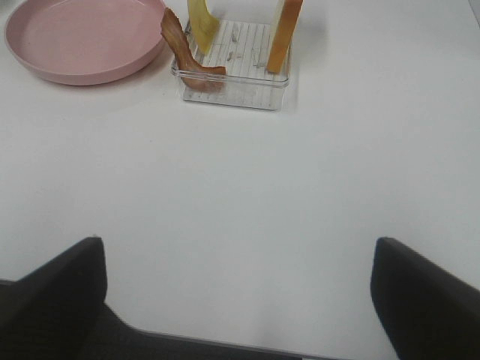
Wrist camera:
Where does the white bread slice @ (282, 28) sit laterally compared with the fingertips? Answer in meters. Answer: Probably 0.055 meters to the right.
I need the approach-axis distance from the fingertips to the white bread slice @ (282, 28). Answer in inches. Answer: About 13.9 inches along the axis.
